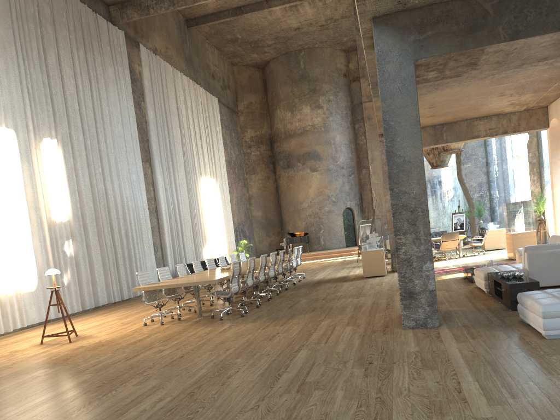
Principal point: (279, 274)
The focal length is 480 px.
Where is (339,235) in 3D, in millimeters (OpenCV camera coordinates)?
(3422, -2229, 27464)

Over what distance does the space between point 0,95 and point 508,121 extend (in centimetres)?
1221

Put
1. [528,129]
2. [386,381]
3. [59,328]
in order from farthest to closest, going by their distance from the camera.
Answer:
1. [528,129]
2. [59,328]
3. [386,381]

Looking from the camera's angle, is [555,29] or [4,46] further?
[4,46]

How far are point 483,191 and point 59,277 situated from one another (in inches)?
609

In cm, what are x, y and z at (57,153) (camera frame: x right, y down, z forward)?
(-555, -302, 1201)

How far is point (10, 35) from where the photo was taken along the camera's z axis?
1092 centimetres

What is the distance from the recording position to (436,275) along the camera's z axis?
38.1 ft

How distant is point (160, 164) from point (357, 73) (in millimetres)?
15786

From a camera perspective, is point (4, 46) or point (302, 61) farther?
point (302, 61)

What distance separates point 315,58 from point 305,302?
834 inches

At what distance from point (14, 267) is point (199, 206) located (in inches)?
422

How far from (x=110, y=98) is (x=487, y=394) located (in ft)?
47.1

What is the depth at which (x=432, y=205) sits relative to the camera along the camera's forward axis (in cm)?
2598

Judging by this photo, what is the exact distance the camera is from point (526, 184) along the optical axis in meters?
29.7

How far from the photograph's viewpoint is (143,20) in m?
17.6

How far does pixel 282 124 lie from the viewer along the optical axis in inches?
1093

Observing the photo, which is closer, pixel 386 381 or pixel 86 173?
pixel 386 381

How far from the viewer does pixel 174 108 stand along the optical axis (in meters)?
19.1

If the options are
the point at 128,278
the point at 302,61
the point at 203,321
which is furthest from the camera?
the point at 302,61

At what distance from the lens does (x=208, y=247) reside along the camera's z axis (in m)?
21.1

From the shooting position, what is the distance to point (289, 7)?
21672 mm

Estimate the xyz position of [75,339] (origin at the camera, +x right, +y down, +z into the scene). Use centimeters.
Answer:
(-359, 114, 842)
